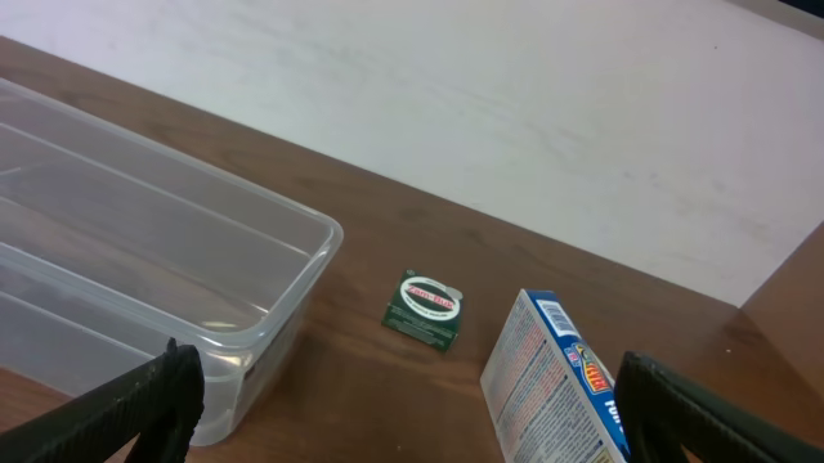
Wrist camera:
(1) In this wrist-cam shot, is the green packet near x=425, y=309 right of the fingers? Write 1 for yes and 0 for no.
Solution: 1
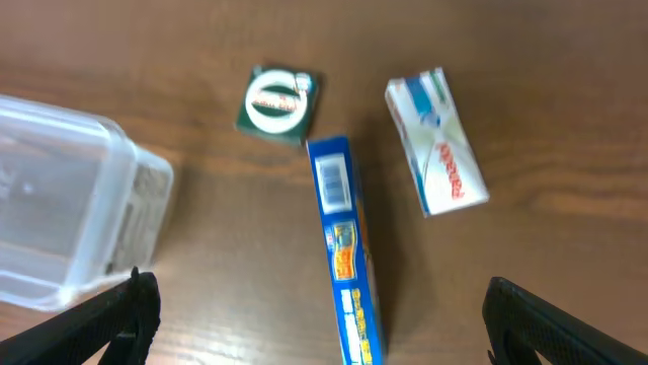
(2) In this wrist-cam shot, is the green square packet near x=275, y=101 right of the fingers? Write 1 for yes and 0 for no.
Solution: 0
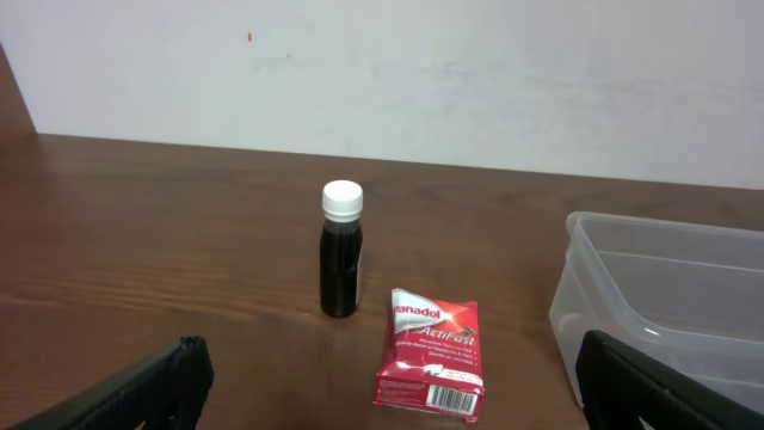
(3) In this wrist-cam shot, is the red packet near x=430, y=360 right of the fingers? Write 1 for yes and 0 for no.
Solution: 1
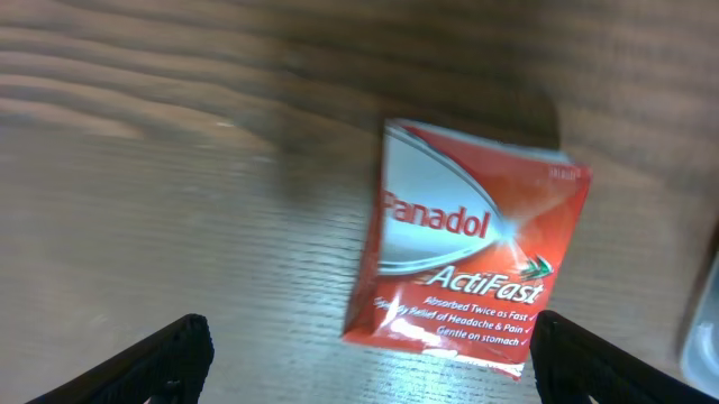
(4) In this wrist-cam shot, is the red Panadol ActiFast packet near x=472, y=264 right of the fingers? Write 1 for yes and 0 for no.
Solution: 1
